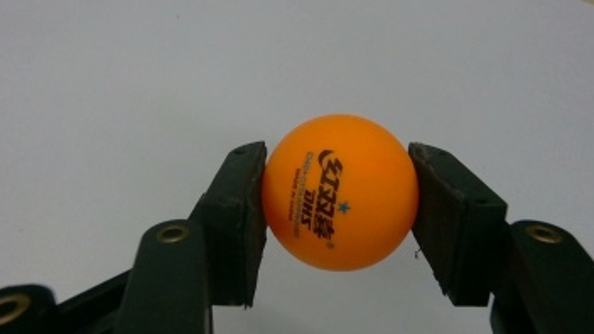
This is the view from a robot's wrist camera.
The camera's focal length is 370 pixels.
the orange ball_width	3 cm
the orange ball observed depth	7 cm
